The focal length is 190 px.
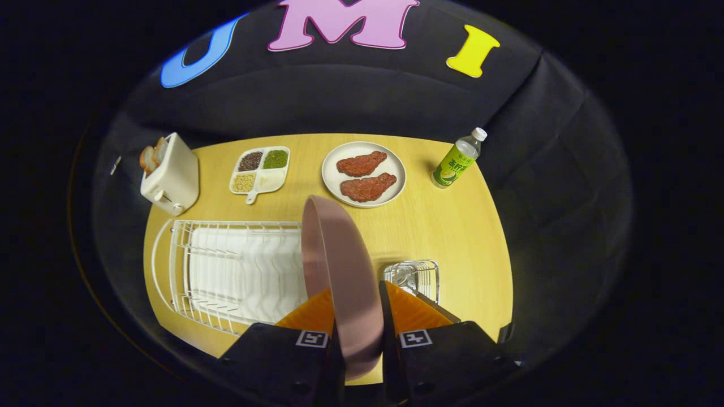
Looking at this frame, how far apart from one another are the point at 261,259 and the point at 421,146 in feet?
1.823

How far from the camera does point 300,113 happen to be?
0.463 m

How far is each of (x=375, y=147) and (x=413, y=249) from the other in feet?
1.025

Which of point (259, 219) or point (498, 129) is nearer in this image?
point (259, 219)

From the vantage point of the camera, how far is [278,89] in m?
0.356

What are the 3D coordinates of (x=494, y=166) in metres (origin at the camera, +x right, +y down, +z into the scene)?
(0.621, -0.249, 0.727)

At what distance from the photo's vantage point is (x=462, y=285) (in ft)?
1.152

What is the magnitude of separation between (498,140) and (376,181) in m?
0.690

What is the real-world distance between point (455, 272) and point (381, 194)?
265 millimetres

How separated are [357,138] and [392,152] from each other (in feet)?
0.417

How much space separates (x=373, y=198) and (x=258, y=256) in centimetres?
28.3

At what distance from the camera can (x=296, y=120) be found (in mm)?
485

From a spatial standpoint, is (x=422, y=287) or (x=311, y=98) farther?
(x=311, y=98)

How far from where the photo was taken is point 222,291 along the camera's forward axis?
0.266m

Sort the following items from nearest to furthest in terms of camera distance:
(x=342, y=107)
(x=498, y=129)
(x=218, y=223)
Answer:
1. (x=218, y=223)
2. (x=342, y=107)
3. (x=498, y=129)

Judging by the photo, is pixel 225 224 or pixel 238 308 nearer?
pixel 238 308

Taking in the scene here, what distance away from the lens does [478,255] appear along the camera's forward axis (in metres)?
0.389

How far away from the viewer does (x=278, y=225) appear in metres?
0.347

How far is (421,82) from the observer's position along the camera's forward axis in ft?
1.341

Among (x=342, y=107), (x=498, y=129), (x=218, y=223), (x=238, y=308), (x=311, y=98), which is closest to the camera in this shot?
(x=238, y=308)

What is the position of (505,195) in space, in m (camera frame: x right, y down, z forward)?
(0.682, -0.088, 0.727)

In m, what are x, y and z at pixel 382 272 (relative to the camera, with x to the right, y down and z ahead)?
(0.030, 0.141, 0.349)

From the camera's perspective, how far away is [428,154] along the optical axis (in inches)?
20.36
